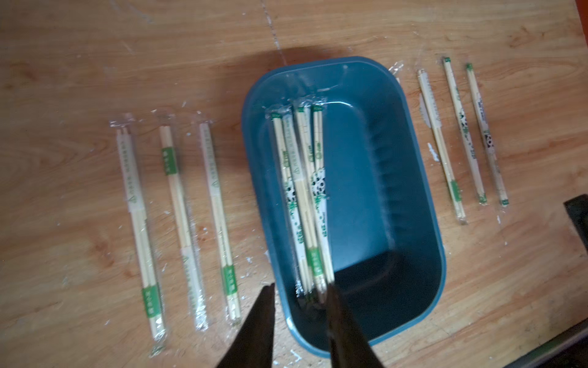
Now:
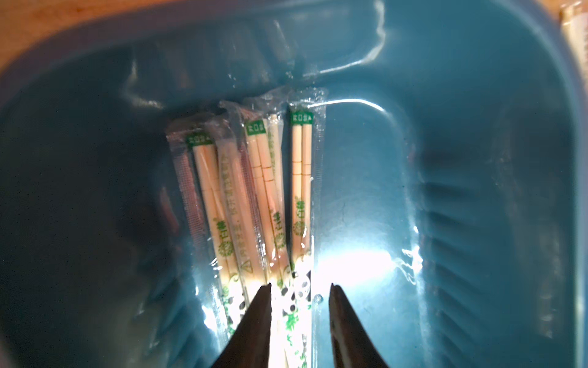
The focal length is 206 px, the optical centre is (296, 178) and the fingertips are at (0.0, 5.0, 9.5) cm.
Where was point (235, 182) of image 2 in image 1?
[291, 133]
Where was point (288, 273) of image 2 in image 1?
[314, 175]
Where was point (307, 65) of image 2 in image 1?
[318, 88]
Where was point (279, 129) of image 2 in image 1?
[308, 113]
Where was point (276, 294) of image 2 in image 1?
[309, 184]
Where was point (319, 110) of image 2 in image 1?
[324, 105]
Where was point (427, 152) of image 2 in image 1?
[370, 123]
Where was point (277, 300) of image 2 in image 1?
[310, 187]
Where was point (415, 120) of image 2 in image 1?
[364, 110]
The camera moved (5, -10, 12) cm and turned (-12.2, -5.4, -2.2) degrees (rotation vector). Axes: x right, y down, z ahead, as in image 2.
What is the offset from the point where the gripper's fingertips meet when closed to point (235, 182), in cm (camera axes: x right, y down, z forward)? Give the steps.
Match in image 1: (291, 133)
Lens distortion: small
With the camera's turn undone = (291, 133) rotated by (12.2, 5.4, 2.2) degrees = (314, 84)
Disparity in y = 84 - 182 = -98 px
Pixels from centre = 84 - 178 = -94 px
Depth = (focal length * move down - pixels from centre * move ahead) / disparity = (206 * (-10) - (-94) * 12) / (-98) = (-2060 - (-1128)) / (-98) = -932 / (-98) = 9.5 cm
Right of the camera = (x - centre x) * depth / focal length = (235 - 296) * 9.5 / 206 = -2.8 cm
Down from the camera = (y - centre y) * depth / focal length = (182 - 178) * 9.5 / 206 = 0.2 cm
From the fingertips = (right, down, depth) - fingertips = (-2.8, 0.2, 9.5) - (0.0, 5.0, 9.5) = (-2.8, -4.8, 0.0) cm
Would closing now pinch that exact spot? no
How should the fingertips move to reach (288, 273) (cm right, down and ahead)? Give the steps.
Match in image 1: (314, 175)
Lens distortion: small
With the camera's turn undone = (314, 175) rotated by (12.2, 5.4, 2.2) degrees = (336, 131)
Disparity in y = 131 - 273 = -142 px
Pixels from centre = 131 - 178 = -47 px
Depth = (focal length * move down - pixels from centre * move ahead) / disparity = (206 * (-10) - (-47) * 12) / (-142) = (-2060 - (-564)) / (-142) = -1496 / (-142) = 10.5 cm
Right of the camera ~ -0.4 cm
Down from the camera ~ 4.6 cm
From the fingertips = (right, down, depth) - fingertips = (-0.4, 4.6, 10.5) - (0.0, 5.0, 9.5) = (-0.4, -0.4, 1.0) cm
Would closing now pinch that exact spot? maybe
